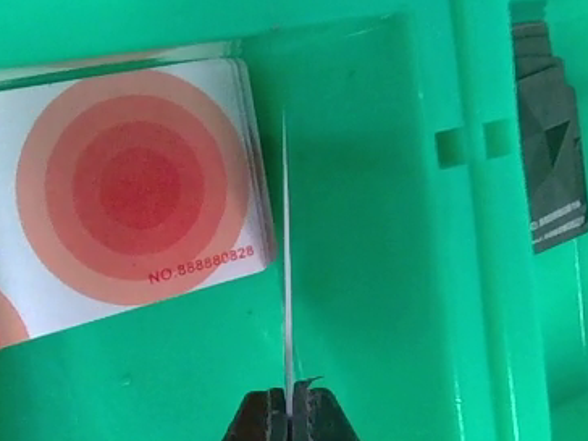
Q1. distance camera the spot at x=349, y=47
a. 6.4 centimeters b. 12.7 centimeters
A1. b

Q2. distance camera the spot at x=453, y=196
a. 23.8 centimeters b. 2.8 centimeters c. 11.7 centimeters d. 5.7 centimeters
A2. c

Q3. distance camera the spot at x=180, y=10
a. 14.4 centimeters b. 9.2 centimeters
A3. b

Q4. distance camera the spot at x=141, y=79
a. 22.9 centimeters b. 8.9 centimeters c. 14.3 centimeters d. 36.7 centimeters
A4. c

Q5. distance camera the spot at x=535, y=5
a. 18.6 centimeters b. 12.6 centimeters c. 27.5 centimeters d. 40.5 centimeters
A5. b

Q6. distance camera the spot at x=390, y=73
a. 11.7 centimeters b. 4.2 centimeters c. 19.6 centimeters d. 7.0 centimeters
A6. a

